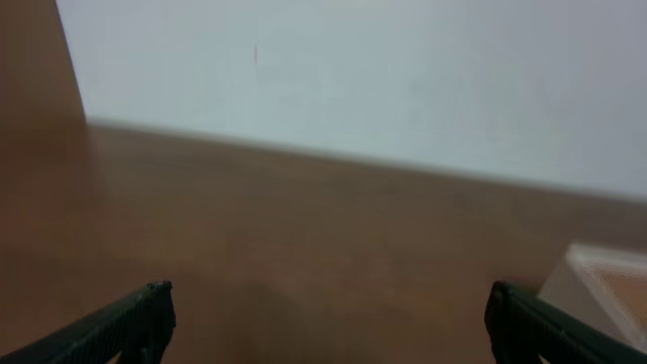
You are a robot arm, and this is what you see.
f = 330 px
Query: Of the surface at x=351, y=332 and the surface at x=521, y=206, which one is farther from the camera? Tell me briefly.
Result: That's the surface at x=521, y=206.
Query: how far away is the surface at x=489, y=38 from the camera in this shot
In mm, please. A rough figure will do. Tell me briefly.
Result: About 506 millimeters from the camera.
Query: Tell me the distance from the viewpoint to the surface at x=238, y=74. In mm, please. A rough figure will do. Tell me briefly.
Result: About 580 millimeters from the camera.
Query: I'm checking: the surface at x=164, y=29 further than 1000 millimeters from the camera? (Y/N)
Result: N
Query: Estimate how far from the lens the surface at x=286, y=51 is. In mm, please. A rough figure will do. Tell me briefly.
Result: That's 551 millimeters.
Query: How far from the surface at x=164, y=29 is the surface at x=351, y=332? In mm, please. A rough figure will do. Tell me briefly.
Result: That's roughly 565 millimeters.
